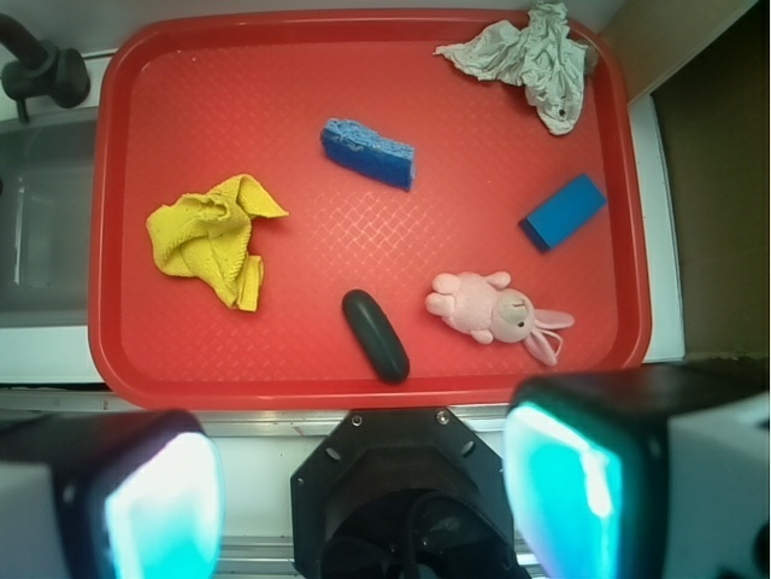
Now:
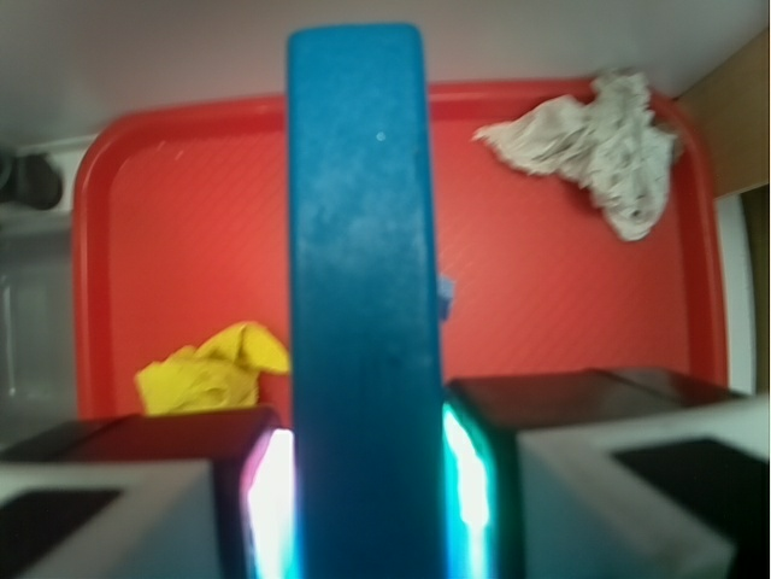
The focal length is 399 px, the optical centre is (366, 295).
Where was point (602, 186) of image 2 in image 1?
[531, 82]
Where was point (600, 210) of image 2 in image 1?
[534, 109]
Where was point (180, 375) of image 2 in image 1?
[186, 214]
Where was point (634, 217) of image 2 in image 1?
[560, 115]
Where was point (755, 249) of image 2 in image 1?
[668, 149]
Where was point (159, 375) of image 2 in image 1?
[169, 215]
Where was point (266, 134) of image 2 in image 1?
[267, 45]
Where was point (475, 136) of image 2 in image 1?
[435, 52]
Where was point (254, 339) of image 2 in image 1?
[249, 191]
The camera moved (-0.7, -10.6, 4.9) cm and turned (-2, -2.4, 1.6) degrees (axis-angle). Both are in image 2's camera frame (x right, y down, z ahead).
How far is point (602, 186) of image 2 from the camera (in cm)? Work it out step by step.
In image 1: (531, 82)
Lens distortion: too large to triangulate
Depth by eye ~ 22.4 cm
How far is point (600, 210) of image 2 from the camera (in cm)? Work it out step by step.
In image 1: (534, 109)
Lens distortion: too large to triangulate
Depth by eye ~ 24.9 cm
